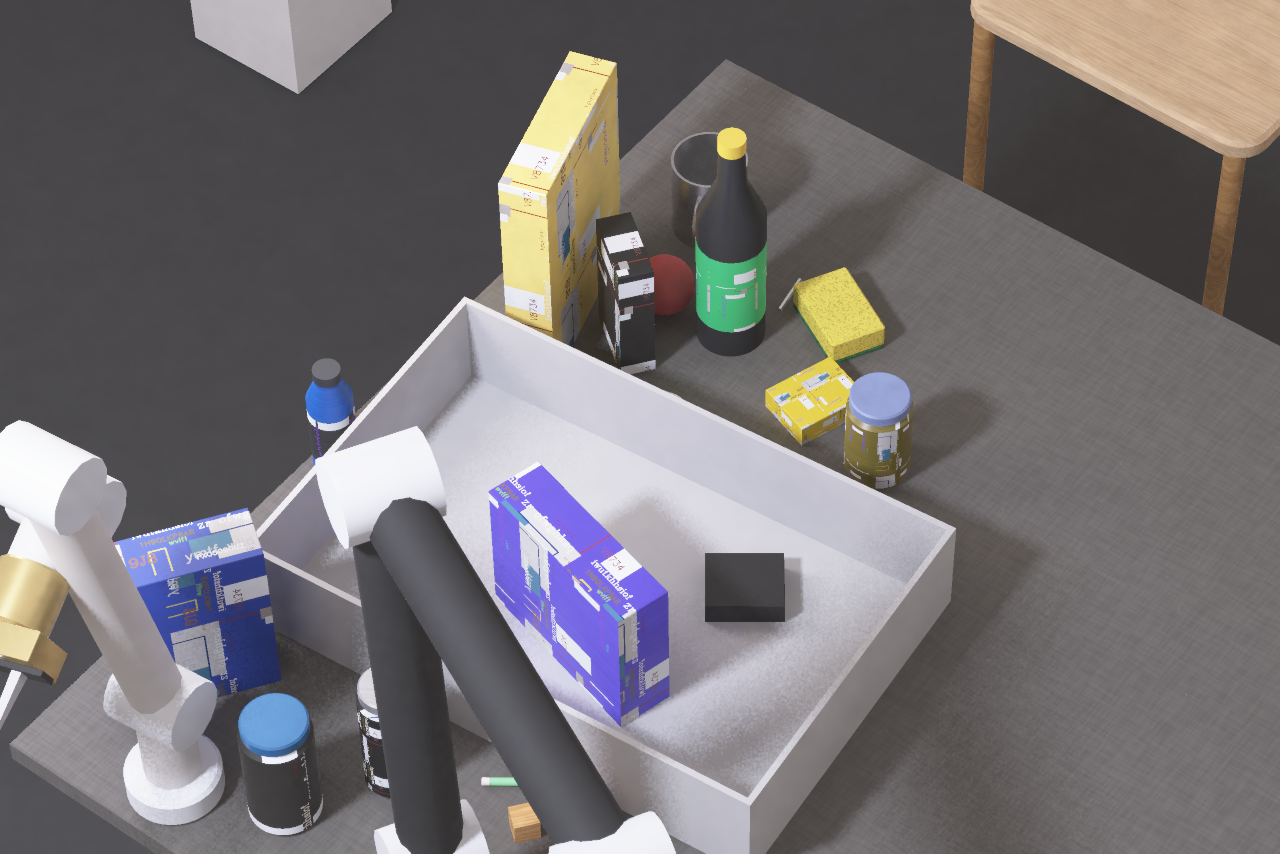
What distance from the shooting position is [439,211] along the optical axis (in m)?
5.398

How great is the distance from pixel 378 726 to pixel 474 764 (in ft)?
0.521

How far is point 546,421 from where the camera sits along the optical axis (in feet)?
13.846

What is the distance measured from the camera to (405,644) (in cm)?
346.2

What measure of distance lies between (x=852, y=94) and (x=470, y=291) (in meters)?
0.644

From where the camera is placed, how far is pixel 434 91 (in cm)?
554.8

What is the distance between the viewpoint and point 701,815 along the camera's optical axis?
3.816 metres

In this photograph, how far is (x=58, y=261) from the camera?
5.347 metres

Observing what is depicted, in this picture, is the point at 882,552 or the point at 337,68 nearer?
the point at 882,552

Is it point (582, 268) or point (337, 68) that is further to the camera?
point (337, 68)

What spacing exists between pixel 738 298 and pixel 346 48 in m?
1.533

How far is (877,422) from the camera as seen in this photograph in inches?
160.33

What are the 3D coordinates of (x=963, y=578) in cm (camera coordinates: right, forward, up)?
(33.6, 407.9, -15.7)

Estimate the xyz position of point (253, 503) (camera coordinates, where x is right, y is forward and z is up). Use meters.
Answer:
(-0.499, 5.068, -0.099)

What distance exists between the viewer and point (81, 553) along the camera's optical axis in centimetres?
349.3

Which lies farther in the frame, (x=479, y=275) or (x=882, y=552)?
(x=479, y=275)

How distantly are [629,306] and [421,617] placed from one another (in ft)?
3.037

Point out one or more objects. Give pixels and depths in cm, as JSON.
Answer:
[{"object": "box", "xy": [561, 199], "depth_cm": 409.6}, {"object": "jar", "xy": [279, 764], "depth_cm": 378.4}]
